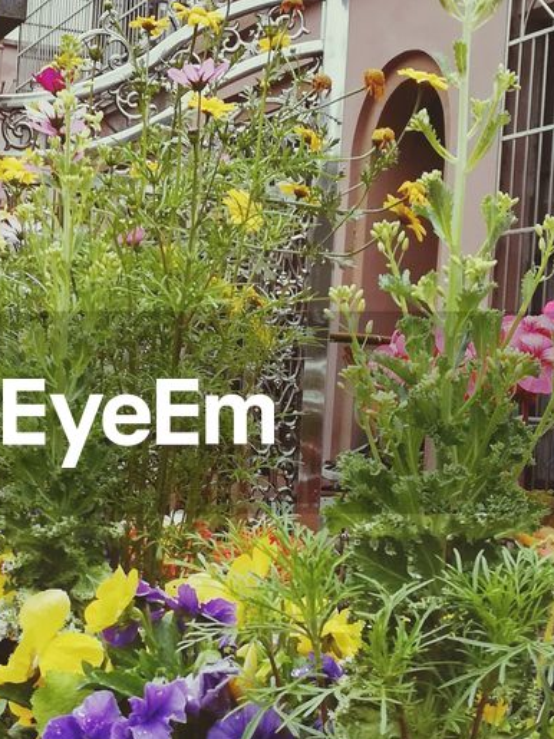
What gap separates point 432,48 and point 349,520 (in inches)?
268

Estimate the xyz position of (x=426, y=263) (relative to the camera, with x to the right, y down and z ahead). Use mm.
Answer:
(880, -629, 7932)

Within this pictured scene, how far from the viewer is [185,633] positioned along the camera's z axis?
109 cm

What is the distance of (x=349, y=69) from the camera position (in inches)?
325

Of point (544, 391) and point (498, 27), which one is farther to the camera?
point (498, 27)

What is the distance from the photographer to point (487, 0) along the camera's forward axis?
97cm

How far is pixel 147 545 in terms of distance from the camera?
1.54 meters

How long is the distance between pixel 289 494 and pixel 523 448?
5.31 feet

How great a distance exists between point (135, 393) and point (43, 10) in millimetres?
13851

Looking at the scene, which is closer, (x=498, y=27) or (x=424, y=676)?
(x=424, y=676)

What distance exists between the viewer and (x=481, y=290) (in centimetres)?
86

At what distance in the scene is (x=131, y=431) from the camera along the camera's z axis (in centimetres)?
162

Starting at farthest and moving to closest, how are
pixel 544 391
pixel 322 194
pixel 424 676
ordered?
pixel 322 194 → pixel 544 391 → pixel 424 676

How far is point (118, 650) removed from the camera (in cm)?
109

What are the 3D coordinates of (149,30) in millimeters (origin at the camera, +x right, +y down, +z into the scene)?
(-229, -605, 2346)

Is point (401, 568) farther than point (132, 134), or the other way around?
point (132, 134)

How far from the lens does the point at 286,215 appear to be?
2133 mm

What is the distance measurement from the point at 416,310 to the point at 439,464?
210mm

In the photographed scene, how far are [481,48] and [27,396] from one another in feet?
19.1

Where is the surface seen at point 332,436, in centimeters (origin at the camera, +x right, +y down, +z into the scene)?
(30, 37, 722)

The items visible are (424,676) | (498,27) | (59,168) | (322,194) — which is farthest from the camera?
(498,27)

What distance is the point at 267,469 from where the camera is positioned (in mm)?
2180

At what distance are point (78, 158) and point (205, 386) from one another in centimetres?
39
